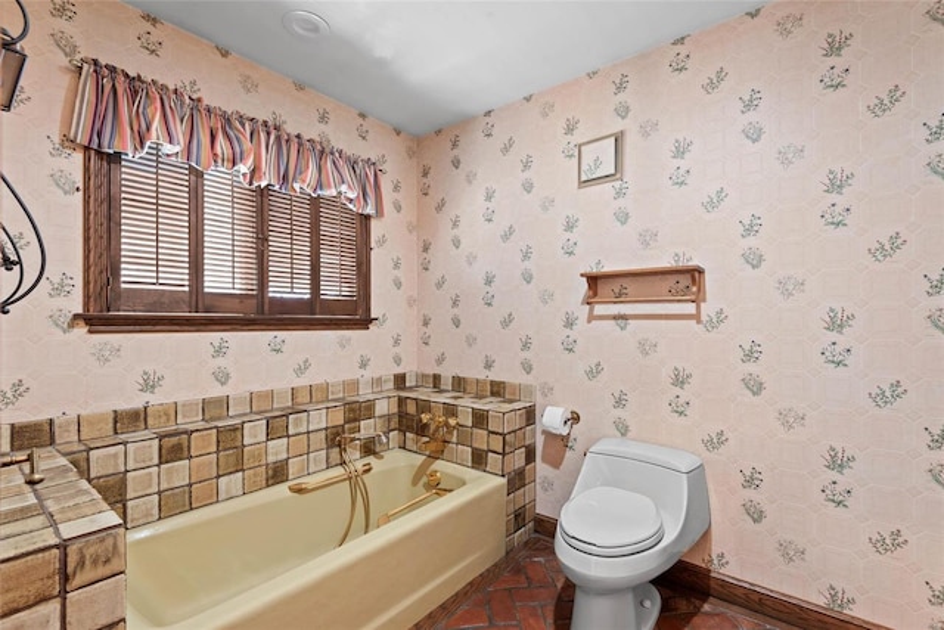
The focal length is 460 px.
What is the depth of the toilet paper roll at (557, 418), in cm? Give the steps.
Endpoints: (540, 421), (571, 421)
Actual size ≈ 15.4 cm
Size in the image = 571 − 540 = 31 px
Distance = focal length × actual size / size in the image = 460 × 15.4 / 31 = 228.5 cm
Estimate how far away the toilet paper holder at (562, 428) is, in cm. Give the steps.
Endpoints: (544, 411), (577, 425)
Actual size ≈ 18.6 cm
Size in the image = √((577 − 544)² + (425 − 411)²) = 36 px
Distance = focal length × actual size / size in the image = 460 × 18.6 / 36 = 237.7 cm
